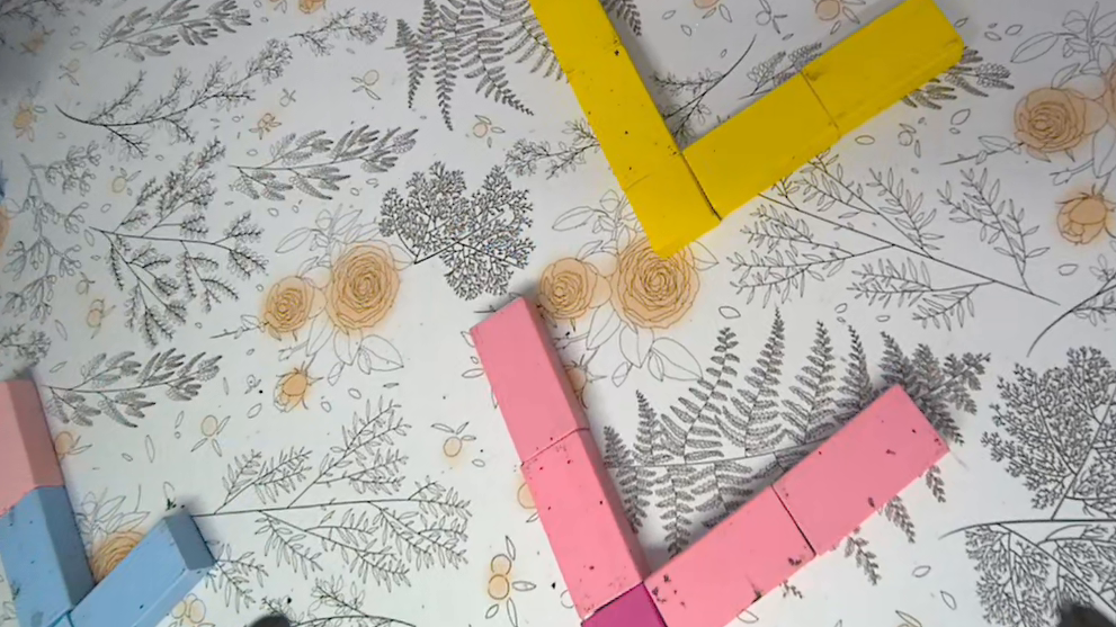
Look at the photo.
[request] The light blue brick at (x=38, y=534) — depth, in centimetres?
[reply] 36.5 cm, roughly.
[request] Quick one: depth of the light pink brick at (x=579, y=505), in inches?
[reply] About 12.0 in from the camera.
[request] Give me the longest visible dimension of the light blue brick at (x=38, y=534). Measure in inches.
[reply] My estimate is 2.3 in.
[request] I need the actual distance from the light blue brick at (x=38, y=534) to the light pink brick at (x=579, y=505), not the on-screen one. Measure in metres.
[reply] It comes to 0.277 m.
